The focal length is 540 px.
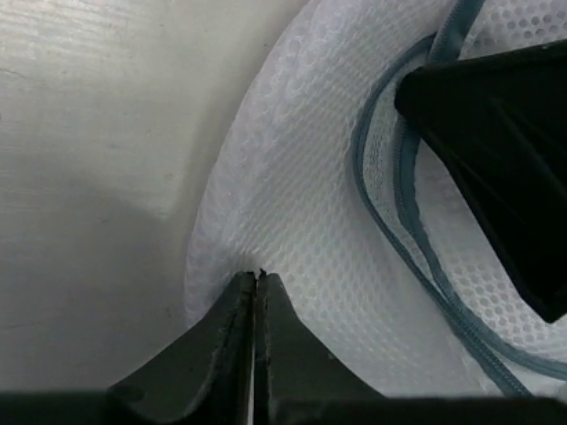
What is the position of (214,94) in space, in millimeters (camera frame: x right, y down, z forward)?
(-18, -30, 137)

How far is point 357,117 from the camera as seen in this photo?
0.15 meters

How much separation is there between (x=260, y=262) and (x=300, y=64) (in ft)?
0.18

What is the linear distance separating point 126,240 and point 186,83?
4.1cm

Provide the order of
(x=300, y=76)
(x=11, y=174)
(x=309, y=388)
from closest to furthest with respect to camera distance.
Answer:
(x=309, y=388), (x=11, y=174), (x=300, y=76)

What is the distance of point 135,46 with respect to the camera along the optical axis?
0.12 meters

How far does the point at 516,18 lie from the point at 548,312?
90 mm

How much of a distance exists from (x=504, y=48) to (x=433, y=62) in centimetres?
2.4

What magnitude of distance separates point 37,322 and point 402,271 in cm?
10.6

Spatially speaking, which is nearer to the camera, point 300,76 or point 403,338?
point 300,76

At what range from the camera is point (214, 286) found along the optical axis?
143 millimetres

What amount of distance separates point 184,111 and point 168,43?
0.02m

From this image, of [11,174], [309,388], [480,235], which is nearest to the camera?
[309,388]

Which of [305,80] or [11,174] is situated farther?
[305,80]

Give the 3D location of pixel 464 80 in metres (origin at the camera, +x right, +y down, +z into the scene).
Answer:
(0.047, -0.034, 0.137)

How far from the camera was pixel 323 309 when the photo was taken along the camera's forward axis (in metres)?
0.16

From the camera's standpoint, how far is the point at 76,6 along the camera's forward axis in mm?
113

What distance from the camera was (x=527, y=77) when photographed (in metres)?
0.12

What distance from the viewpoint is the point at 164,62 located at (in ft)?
0.42

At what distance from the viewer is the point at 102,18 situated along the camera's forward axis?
11.7cm

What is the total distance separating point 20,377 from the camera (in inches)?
4.86

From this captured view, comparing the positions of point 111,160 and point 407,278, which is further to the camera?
point 407,278

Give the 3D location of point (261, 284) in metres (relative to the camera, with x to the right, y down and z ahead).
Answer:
(-0.005, 0.018, 0.136)
